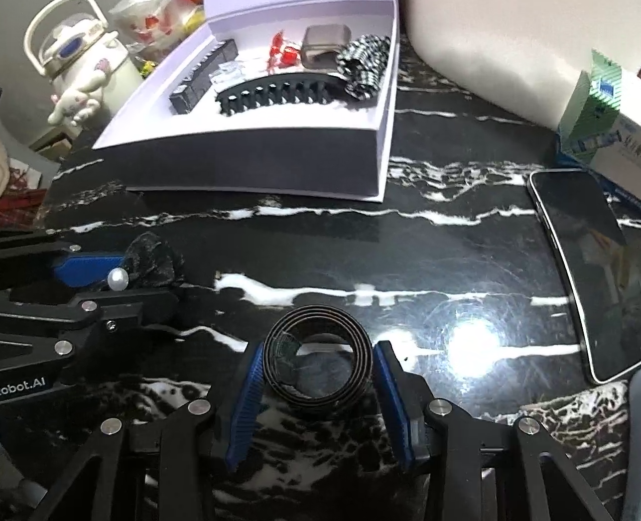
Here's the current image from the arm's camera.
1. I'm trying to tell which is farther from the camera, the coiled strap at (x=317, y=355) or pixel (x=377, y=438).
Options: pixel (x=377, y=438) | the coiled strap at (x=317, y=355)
the coiled strap at (x=317, y=355)
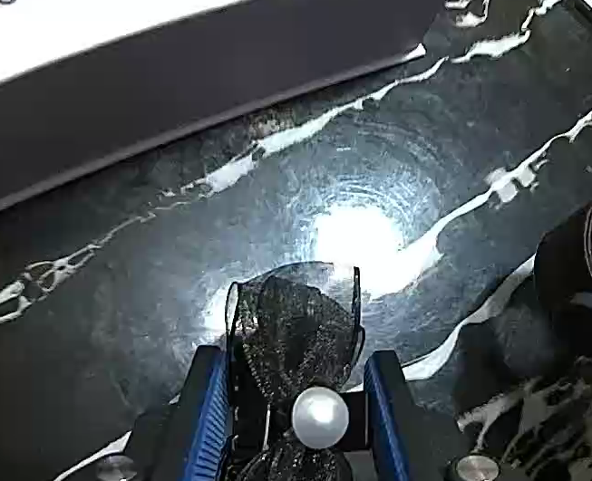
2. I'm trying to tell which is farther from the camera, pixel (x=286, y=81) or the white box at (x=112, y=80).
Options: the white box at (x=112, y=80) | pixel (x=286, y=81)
pixel (x=286, y=81)
